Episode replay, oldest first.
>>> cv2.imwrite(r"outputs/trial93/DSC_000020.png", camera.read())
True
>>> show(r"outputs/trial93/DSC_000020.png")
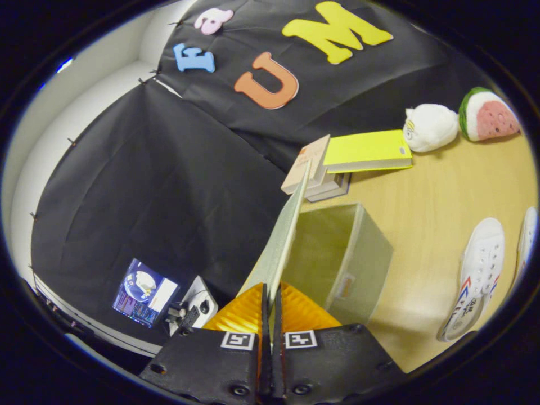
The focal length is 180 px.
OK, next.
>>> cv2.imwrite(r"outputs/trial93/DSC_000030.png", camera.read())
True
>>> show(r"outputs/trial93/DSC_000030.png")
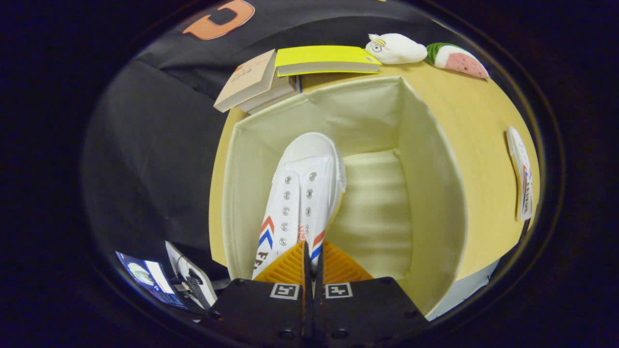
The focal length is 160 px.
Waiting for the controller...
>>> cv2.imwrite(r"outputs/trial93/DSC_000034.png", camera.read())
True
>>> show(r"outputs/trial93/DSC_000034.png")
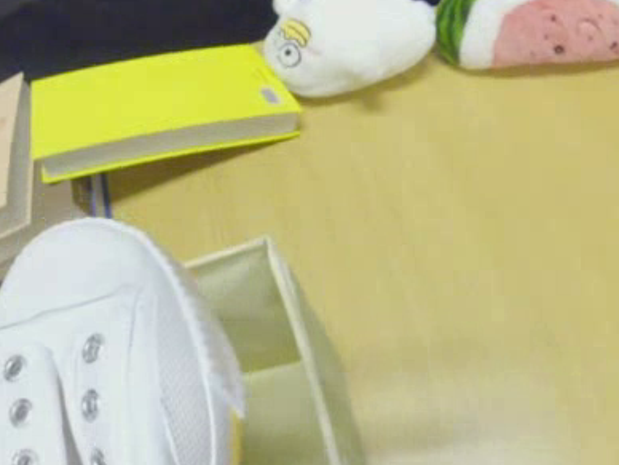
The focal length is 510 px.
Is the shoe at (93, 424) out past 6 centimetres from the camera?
yes

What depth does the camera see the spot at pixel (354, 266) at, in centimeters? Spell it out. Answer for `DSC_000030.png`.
nine centimetres

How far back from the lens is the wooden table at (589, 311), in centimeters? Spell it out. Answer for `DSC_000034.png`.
thirty-seven centimetres

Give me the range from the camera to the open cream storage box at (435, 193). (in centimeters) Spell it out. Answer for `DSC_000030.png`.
ten centimetres

